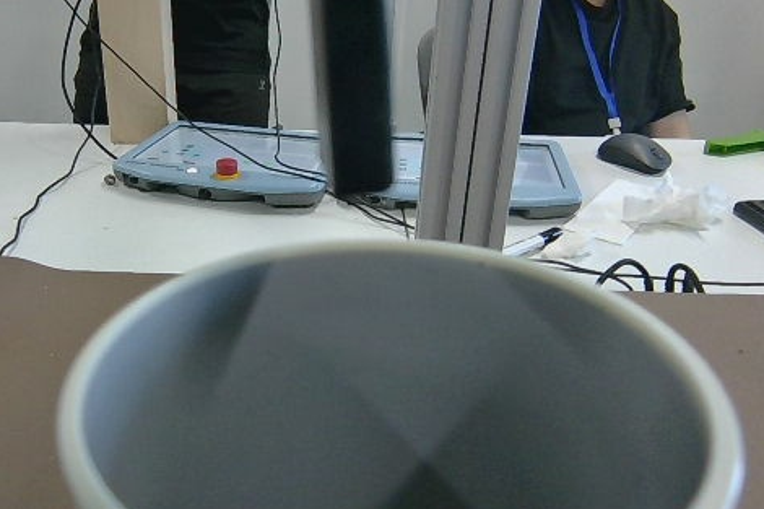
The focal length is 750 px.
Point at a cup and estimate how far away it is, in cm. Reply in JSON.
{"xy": [360, 431], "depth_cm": 14.1}
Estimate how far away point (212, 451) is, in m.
0.128
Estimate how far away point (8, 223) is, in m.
0.933
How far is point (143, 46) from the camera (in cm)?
113.2
